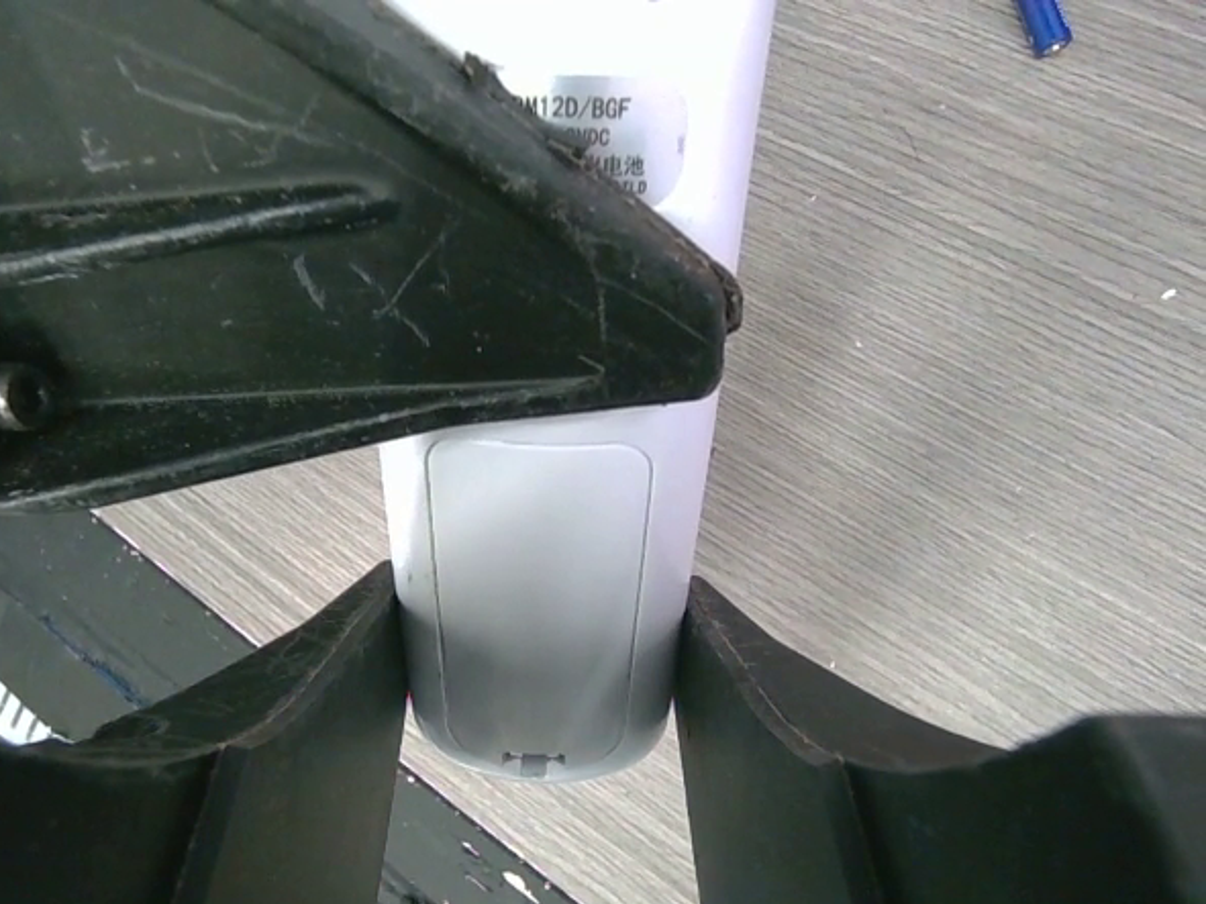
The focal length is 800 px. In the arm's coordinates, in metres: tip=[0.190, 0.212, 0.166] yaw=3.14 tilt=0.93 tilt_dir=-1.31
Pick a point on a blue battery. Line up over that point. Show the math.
Blue battery: at (1049, 35)
Where the gripper would land: (541, 585)
Error right in the image: about 0.116 m
Error up in the image: about 0.160 m
Image right, in the arm's axes = (cos(yaw), sin(yaw)) = (cos(3.14), sin(3.14)) = (-1.000, 0.002)
Image up, in the arm's axes = (-sin(yaw), cos(yaw)) = (-0.002, -1.000)
Move = error right * image right + error up * image up = 0.116 * (-1.000, 0.002) + 0.160 * (-0.002, -1.000) = (-0.116, -0.160) m
New position = tip + move = (0.190, 0.212) + (-0.116, -0.160) = (0.074, 0.052) m
Length of the move = sqrt((-0.116)^2 + (-0.160)^2) = 0.198 m
Lined up before moving (within 0.02 m)? 0.198 >= 0.02, so no
